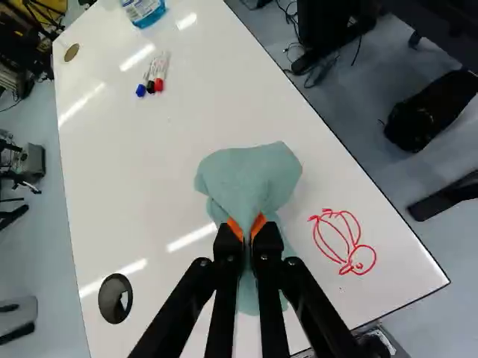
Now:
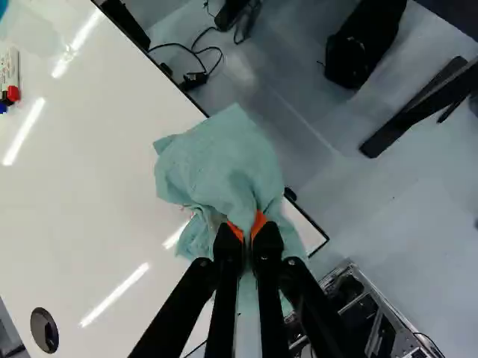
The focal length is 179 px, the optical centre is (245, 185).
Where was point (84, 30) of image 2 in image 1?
[244, 56]
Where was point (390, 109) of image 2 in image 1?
[442, 179]
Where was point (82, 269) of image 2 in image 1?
[187, 248]
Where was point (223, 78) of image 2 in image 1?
hidden
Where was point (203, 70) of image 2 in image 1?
hidden
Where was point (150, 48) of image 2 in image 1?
hidden
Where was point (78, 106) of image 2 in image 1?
[225, 112]
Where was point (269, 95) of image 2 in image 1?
hidden
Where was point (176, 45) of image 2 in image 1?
hidden
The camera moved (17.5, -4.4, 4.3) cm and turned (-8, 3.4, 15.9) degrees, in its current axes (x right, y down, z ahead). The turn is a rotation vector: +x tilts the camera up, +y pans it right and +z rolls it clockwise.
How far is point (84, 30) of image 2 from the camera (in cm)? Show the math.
In image 1: (244, 56)
Lens distortion: too large to triangulate
Depth by eye ≈ 30.0 cm
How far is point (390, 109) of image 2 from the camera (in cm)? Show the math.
In image 1: (442, 179)
Lens distortion: too large to triangulate
Depth by eye ≈ 85.6 cm
